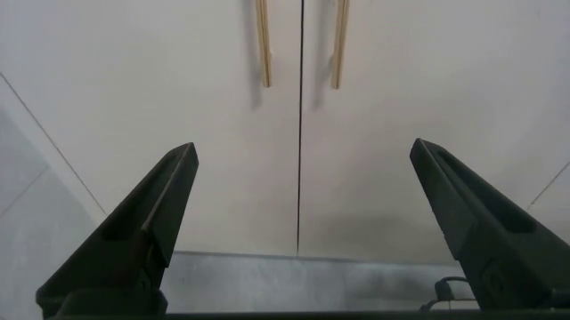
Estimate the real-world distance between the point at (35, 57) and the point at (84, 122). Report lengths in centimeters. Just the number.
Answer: 10.0
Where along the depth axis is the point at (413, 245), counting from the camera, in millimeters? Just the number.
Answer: 633
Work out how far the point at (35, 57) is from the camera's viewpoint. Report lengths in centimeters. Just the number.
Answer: 35.4
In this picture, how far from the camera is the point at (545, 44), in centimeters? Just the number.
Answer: 31.1
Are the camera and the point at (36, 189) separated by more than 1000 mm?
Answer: no
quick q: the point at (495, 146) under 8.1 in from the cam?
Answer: no
